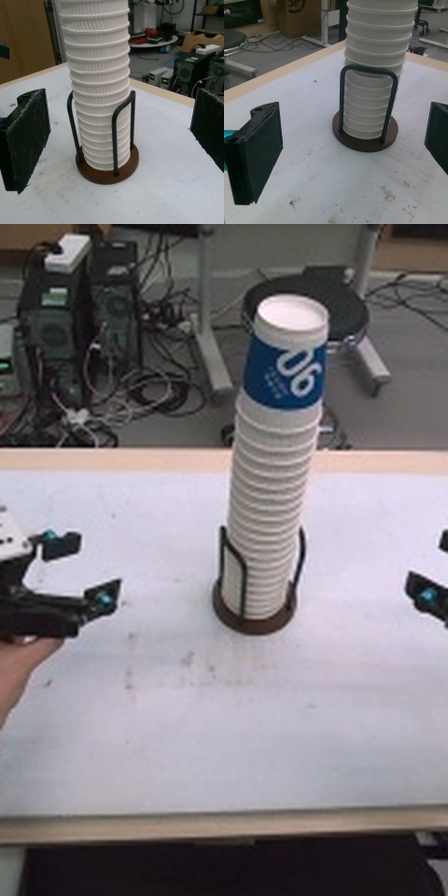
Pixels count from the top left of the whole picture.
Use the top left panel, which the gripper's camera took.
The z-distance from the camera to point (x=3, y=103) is 0.539 m.
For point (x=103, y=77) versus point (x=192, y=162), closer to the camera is point (x=103, y=77).
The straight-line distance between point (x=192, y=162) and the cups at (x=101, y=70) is 0.220 m.
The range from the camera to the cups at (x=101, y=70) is 0.226 m.
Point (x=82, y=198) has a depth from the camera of 0.287 m.
